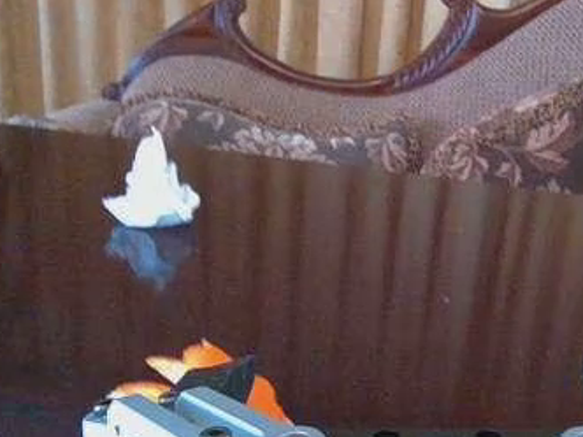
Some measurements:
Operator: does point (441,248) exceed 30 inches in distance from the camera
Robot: No.
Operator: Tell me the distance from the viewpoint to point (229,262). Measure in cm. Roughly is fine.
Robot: Depth: 39 centimetres.
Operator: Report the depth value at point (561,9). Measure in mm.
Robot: 1546 millimetres, roughly.
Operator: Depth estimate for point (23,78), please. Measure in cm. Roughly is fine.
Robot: It's about 256 centimetres away.
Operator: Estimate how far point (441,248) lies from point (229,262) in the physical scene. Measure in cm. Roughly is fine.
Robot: Around 13 centimetres, point to point.
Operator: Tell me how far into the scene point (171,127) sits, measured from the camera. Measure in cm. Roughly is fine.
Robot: Depth: 157 centimetres.
